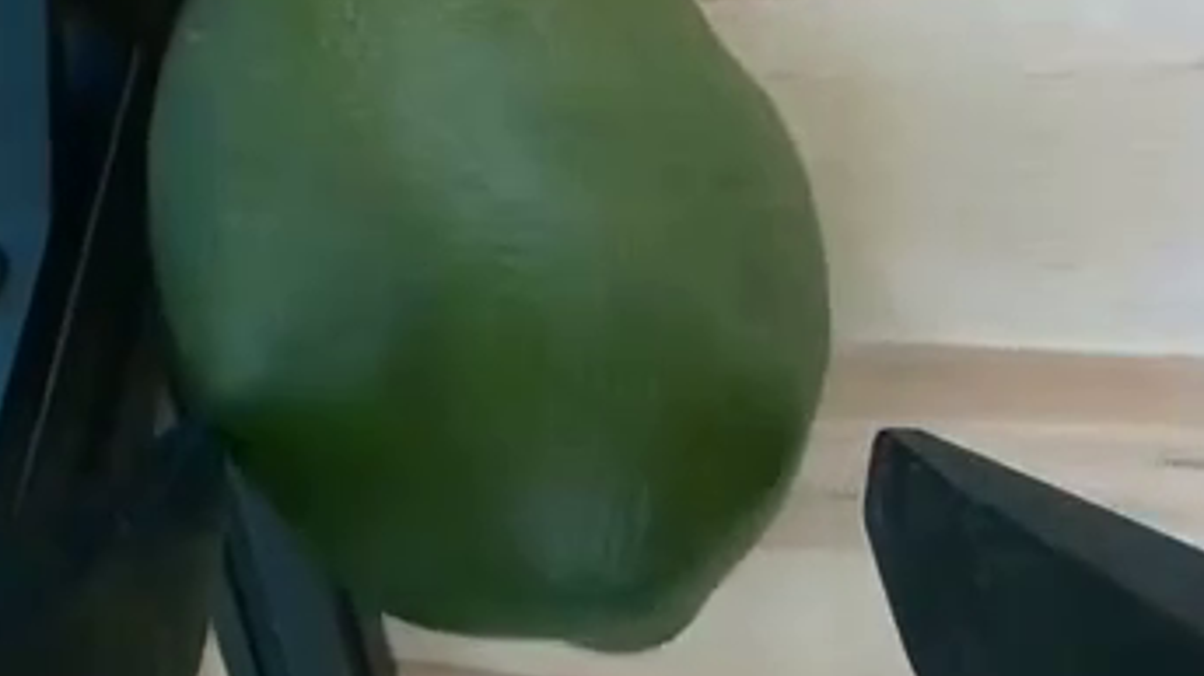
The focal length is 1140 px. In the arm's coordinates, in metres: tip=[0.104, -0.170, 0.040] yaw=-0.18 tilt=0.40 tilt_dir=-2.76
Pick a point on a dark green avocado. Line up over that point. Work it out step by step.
Dark green avocado: pixel (491, 232)
Where the gripper would land: (552, 474)
Offset right in the image ≈ -0.004 m
Offset up in the image ≈ 0.029 m
Image right, in the arm's axes = (cos(yaw), sin(yaw)) = (cos(-0.18), sin(-0.18)) = (0.984, -0.179)
Image up, in the arm's axes = (-sin(yaw), cos(yaw)) = (0.179, 0.984)
Move = offset right × image right + offset up × image up = -0.004 × (0.984, -0.179) + 0.029 × (0.179, 0.984) = (0.001, 0.029) m
Target = tip + move = (0.104, -0.170) + (0.001, 0.029) = (0.105, -0.141) m
Length of the move = √(0.001² + 0.029²) = 0.029 m
Lined up already (within 0.02 m)? 0.029 ≥ 0.02, so no
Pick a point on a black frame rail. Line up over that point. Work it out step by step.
Black frame rail: pixel (36, 162)
Where the gripper would land: (552, 474)
Offset right in the image ≈ -0.052 m
Offset up in the image ≈ 0.026 m
Image right, in the arm's axes = (cos(yaw), sin(yaw)) = (cos(-0.18), sin(-0.18)) = (0.984, -0.179)
Image up, in the arm's axes = (-sin(yaw), cos(yaw)) = (0.179, 0.984)
Move = offset right × image right + offset up × image up = -0.052 × (0.984, -0.179) + 0.026 × (0.179, 0.984) = (-0.047, 0.035) m
Target = tip + move = (0.104, -0.170) + (-0.047, 0.035) = (0.057, -0.135) m
Length of the move = √((-0.047)² + 0.035²) = 0.059 m
Lined up already (within 0.02 m)? 0.059 ≥ 0.02, so no
